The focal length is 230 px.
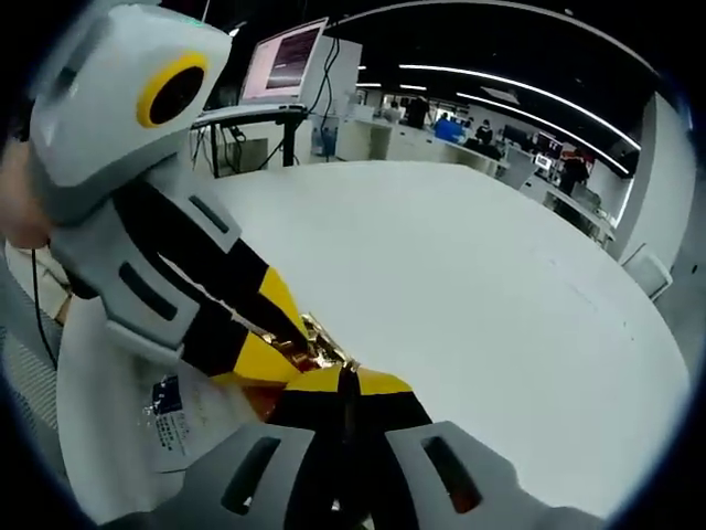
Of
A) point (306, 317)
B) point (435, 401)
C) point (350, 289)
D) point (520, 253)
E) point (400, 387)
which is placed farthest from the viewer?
point (520, 253)

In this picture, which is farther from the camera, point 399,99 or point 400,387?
point 399,99

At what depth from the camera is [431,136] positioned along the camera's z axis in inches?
89.09

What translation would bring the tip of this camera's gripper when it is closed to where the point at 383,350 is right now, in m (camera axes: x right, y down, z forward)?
(0.010, -0.001, 0.014)

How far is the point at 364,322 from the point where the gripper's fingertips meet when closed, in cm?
3.4

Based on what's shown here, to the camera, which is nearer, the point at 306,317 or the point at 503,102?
the point at 306,317

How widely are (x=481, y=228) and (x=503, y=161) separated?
7.454 feet

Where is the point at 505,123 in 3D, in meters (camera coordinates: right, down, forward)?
(3.366, -3.078, 3.494)

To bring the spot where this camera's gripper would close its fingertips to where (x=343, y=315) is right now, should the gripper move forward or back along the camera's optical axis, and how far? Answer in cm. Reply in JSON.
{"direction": "forward", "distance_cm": 3.4}

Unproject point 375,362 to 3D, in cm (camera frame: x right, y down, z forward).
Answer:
(1.6, 5.9, 13.4)

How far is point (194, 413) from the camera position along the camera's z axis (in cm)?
8.7

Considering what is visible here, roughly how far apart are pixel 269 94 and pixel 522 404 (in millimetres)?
726

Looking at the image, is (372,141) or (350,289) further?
(372,141)

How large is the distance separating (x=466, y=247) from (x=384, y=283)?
137mm

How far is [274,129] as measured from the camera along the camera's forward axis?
1.512 meters

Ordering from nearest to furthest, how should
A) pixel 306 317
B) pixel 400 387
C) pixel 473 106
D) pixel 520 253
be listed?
pixel 400 387 → pixel 306 317 → pixel 520 253 → pixel 473 106

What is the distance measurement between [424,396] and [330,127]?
392.7cm

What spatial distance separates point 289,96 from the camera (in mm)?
421

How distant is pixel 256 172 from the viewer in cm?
40.5

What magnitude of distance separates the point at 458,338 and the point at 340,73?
4.409 metres

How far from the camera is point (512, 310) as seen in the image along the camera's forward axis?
181mm

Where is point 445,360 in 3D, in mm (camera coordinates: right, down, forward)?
(63, 63, 138)

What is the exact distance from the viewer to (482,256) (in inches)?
9.88

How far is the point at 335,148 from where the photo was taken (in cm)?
332.3

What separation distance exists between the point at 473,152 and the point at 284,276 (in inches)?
94.99

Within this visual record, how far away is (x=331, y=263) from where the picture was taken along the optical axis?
206mm

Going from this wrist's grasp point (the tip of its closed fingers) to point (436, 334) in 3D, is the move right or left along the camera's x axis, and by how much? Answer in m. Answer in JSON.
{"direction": "right", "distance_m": 0.051}
